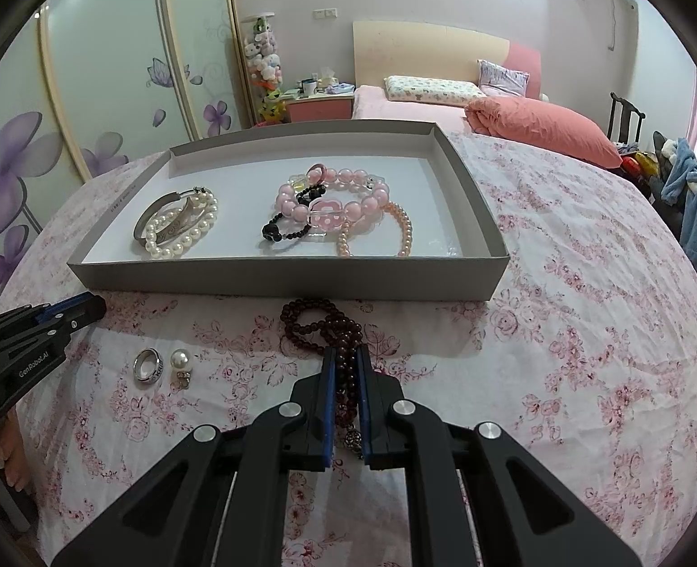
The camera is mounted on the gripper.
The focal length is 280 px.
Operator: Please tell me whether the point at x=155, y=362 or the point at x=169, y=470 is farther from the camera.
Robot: the point at x=155, y=362
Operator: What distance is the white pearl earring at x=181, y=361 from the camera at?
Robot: 12.0cm
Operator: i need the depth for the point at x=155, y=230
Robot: 18.5cm
